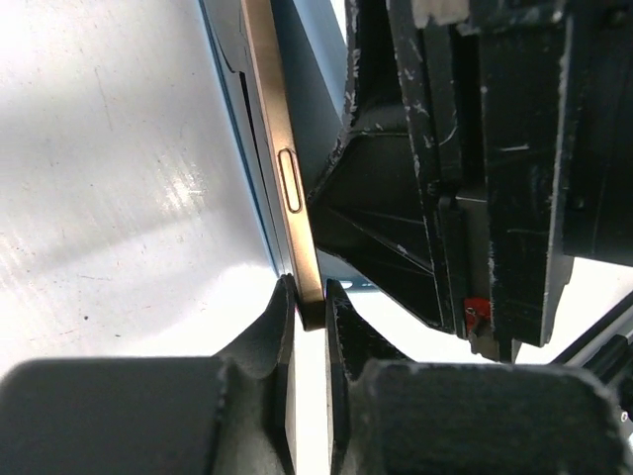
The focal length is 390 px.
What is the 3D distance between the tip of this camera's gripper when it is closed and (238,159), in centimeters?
7.0

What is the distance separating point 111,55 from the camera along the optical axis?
14.9cm

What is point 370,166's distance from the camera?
10.5cm

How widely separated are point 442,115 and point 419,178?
0.01 metres

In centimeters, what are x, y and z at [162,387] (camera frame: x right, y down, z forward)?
(-1.3, 1.2, 3.3)

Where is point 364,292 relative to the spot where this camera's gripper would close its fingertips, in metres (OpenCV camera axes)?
(0.027, 0.010, 0.064)

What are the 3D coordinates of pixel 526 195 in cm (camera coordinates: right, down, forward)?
(3.3, -0.8, 6.2)

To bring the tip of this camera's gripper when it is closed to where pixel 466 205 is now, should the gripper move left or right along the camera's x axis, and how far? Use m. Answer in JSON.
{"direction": "right", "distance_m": 0.030}

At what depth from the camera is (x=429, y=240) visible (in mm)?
88

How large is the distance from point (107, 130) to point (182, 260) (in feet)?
0.20

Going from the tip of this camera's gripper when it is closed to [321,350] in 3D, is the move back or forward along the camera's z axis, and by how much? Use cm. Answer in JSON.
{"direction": "forward", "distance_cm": 5.6}

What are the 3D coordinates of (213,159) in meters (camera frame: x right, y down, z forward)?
(-0.046, -0.037, 0.170)

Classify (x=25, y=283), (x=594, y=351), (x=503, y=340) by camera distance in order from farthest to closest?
(x=594, y=351), (x=25, y=283), (x=503, y=340)

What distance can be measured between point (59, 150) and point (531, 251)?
161 mm

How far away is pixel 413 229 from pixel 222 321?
109 millimetres

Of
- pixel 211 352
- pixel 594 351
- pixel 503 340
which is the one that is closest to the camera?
pixel 503 340

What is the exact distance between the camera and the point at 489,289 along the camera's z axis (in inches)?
3.30

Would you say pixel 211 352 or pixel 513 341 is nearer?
pixel 513 341

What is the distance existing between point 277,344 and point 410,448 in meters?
0.06

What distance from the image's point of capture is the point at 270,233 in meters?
0.18

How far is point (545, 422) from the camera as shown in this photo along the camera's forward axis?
31 millimetres

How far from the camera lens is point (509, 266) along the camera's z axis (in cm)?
7.3

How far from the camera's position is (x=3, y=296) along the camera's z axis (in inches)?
5.66

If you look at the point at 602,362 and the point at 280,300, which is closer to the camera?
the point at 280,300

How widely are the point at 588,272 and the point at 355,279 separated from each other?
219mm

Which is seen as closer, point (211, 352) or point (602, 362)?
point (211, 352)

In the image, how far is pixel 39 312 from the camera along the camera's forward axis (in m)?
0.15
